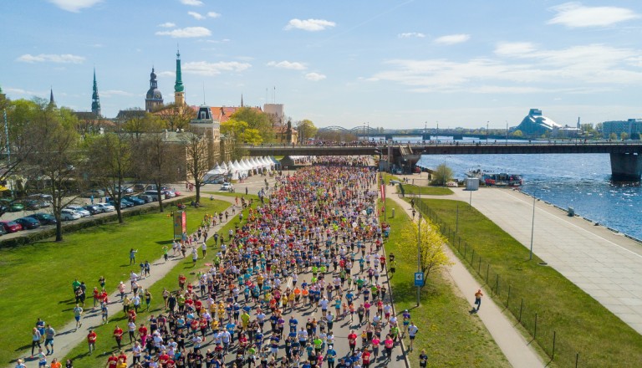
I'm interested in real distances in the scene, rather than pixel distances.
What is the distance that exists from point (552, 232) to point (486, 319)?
29.4 meters

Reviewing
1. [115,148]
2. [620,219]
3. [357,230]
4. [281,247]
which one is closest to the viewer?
[281,247]

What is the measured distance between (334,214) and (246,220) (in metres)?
9.32

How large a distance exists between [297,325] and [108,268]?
16.9 metres

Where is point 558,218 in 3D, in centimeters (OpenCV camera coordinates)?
(2923, 426, 5853)

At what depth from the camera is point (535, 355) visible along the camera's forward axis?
21.3 meters

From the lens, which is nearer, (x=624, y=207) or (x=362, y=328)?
(x=362, y=328)

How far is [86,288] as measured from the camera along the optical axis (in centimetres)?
2853

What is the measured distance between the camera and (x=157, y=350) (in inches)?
787

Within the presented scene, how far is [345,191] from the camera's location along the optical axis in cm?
6662

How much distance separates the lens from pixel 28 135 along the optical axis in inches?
1457

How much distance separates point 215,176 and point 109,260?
1538 inches

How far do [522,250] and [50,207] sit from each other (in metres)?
46.2

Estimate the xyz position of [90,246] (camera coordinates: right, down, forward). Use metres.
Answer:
(-18.71, 5.06, 38.69)

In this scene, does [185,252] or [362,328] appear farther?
[185,252]

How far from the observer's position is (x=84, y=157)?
4816cm

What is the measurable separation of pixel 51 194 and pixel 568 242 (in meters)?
47.6

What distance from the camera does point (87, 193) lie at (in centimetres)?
4344

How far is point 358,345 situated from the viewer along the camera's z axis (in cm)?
2150

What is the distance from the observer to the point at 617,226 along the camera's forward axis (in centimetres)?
6175

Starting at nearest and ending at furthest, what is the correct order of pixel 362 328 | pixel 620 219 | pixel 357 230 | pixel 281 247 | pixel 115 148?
pixel 362 328, pixel 281 247, pixel 357 230, pixel 115 148, pixel 620 219

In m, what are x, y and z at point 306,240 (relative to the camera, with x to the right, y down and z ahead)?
(-1.15, 4.42, 37.31)

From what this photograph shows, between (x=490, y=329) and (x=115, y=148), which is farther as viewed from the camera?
(x=115, y=148)
